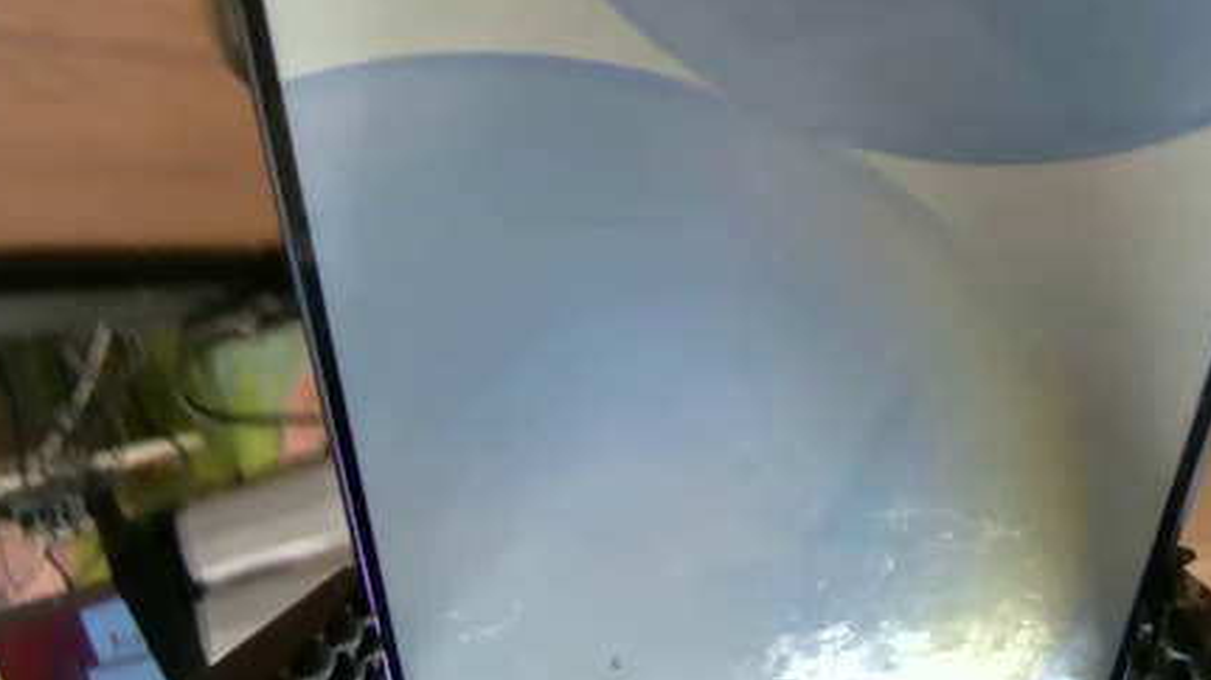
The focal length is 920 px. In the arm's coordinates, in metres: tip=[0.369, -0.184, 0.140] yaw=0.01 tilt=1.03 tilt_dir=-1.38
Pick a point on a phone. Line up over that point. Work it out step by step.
Phone: pixel (788, 102)
Where the gripper would land: (721, 619)
Offset right in the picture ≈ 0.017 m
Offset up in the picture ≈ 0.036 m
Picture right, in the arm's axes = (cos(yaw), sin(yaw)) = (cos(0.01), sin(0.01)) = (1.000, 0.010)
Picture up, in the arm's axes = (-sin(yaw), cos(yaw)) = (-0.010, 1.000)
Move = offset right × picture right + offset up × picture up = 0.017 × (1.000, 0.010) + 0.036 × (-0.010, 1.000) = (0.017, 0.036) m
New position = tip + move = (0.369, -0.184) + (0.017, 0.036) = (0.386, -0.148) m
Length of the move = √(0.017² + 0.036²) = 0.040 m
Lined up already (within 0.02 m)? 0.040 ≥ 0.02, so no
